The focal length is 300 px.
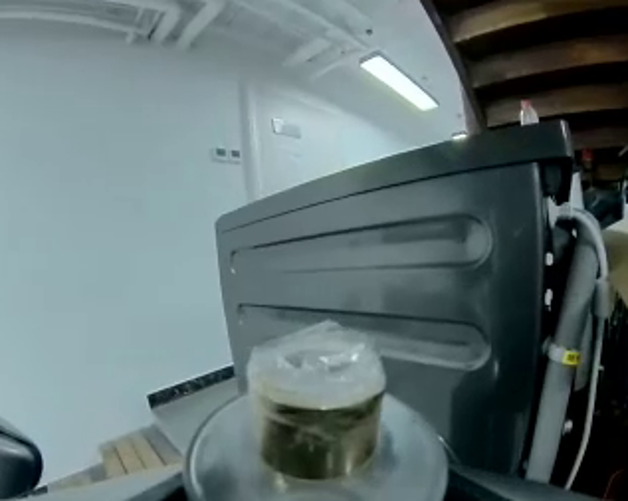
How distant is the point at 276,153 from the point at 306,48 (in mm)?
857

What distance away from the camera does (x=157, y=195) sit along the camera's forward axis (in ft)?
5.50

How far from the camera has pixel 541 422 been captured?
195 millimetres

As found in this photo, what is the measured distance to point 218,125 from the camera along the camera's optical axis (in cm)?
200.3

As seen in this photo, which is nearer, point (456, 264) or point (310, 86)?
point (456, 264)

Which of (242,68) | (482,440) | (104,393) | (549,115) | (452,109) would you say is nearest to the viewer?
(482,440)

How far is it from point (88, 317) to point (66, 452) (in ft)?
2.47

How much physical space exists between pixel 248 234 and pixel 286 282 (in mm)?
112

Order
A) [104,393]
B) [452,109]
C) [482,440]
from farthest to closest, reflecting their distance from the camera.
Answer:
[452,109], [104,393], [482,440]

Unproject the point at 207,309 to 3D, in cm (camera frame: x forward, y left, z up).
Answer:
(183.4, 68.8, -36.5)

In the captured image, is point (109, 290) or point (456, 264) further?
point (109, 290)

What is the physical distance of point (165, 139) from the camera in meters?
1.73

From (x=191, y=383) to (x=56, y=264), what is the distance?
1.03m

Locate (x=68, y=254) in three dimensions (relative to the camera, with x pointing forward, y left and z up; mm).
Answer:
(1303, 1248, 32)

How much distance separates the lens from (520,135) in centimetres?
21.0

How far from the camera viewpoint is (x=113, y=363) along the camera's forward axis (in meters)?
1.39

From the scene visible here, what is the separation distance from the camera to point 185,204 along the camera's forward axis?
179.7cm

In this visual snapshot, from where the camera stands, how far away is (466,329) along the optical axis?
9.63 inches

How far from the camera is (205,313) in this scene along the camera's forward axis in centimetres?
182.0

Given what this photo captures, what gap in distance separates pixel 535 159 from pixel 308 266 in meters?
0.27

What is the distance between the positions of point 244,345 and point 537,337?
17.82 inches

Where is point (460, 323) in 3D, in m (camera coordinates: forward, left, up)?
(0.249, -0.133, -0.063)

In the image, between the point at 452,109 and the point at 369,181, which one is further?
the point at 452,109
